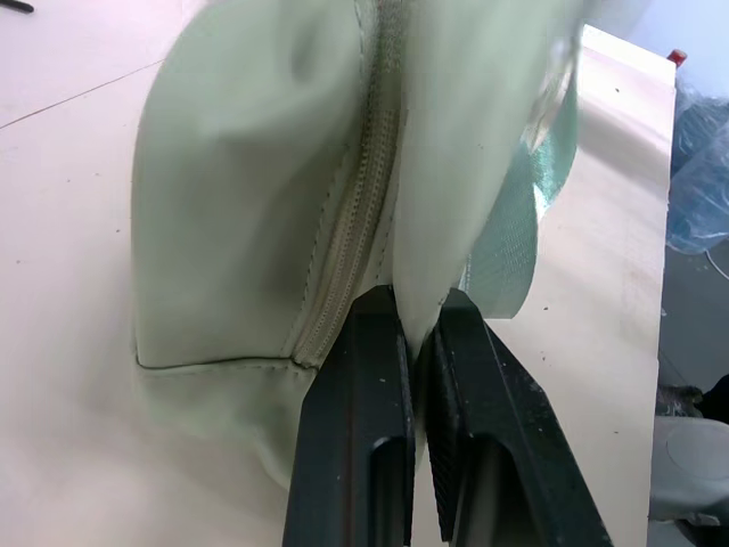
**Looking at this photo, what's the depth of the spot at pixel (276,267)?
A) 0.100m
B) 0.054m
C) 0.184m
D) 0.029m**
A) 0.100m

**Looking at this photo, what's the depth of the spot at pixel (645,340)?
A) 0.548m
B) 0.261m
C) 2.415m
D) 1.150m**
B) 0.261m

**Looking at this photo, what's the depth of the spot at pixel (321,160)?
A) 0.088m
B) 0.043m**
A) 0.088m

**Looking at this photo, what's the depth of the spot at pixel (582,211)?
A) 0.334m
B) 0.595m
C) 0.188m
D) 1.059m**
A) 0.334m

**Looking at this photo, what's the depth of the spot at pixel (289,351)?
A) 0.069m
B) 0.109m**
B) 0.109m

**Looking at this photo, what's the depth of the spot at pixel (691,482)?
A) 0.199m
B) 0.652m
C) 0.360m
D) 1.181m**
C) 0.360m

